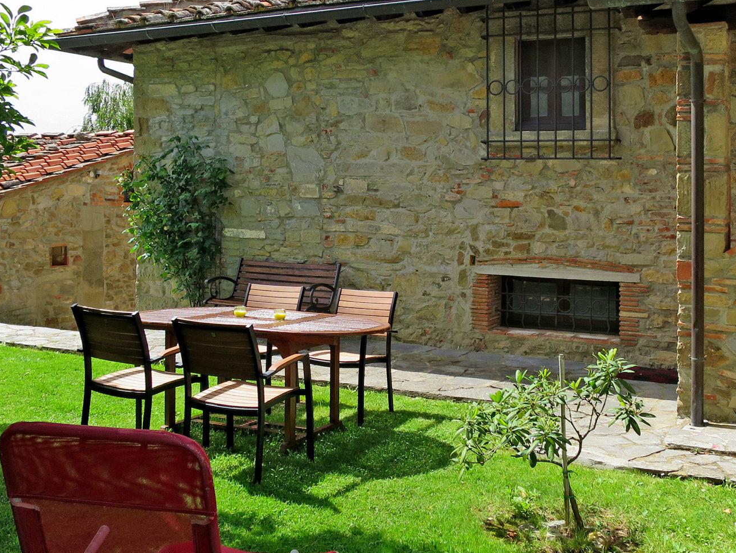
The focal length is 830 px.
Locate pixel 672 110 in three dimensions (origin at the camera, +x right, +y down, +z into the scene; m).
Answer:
(2.60, -1.41, 6.89)

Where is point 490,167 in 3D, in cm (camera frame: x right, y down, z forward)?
(116, -103, 774)

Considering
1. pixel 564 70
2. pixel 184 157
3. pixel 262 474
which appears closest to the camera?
pixel 262 474

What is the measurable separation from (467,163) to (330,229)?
5.41 ft

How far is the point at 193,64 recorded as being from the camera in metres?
9.23

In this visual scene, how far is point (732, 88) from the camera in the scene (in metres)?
6.89

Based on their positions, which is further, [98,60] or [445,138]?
[98,60]

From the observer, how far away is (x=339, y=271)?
822cm

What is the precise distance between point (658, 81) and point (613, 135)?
1.93 ft

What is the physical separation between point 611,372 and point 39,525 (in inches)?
92.4

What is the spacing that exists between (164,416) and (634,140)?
4467mm

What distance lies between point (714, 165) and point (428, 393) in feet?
8.69

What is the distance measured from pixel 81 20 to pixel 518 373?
7.64 m

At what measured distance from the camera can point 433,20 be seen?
25.8 feet

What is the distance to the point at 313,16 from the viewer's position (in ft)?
25.7

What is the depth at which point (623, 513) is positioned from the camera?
13.2 ft

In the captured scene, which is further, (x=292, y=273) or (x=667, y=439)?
(x=292, y=273)

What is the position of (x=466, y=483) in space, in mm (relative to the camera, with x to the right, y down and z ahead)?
(524, 1097, 4446)

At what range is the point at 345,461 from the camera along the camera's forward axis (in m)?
4.90

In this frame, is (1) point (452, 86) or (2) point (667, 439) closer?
(2) point (667, 439)

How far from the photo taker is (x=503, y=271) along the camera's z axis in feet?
25.5

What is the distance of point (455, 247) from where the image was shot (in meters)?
7.98

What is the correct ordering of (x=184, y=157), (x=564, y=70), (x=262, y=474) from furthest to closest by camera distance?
(x=184, y=157) → (x=564, y=70) → (x=262, y=474)
